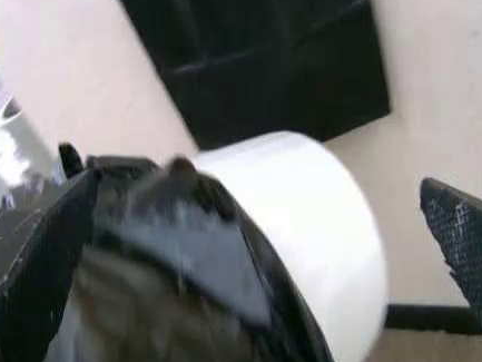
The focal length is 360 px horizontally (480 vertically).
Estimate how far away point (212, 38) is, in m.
0.463
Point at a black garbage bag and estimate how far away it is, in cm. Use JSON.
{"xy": [246, 3], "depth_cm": 41.8}
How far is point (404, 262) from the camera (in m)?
0.605
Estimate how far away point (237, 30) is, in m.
0.440
